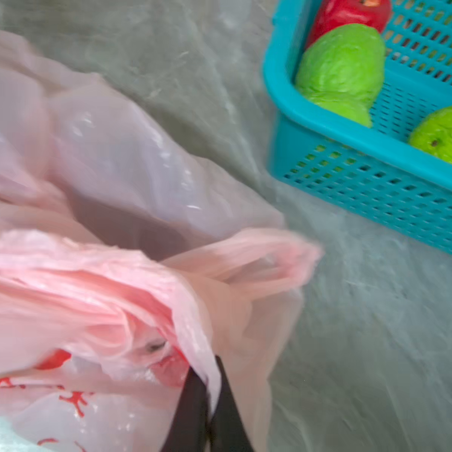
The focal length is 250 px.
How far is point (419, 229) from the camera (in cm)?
21.3
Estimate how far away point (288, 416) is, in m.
0.179
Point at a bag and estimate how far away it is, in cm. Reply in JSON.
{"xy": [63, 259], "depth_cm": 7.6}
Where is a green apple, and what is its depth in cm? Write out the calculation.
Pixel: (344, 60)
Endpoints: (304, 53), (384, 70)
Size in pixels = √((384 − 304)² + (70 − 53)²) = 82 px
Physical size ≈ 6.7 cm
Depth = focal length × physical size / size in pixels = 250 × 6.7 / 82 = 20.4 cm
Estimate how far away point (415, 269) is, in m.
0.231
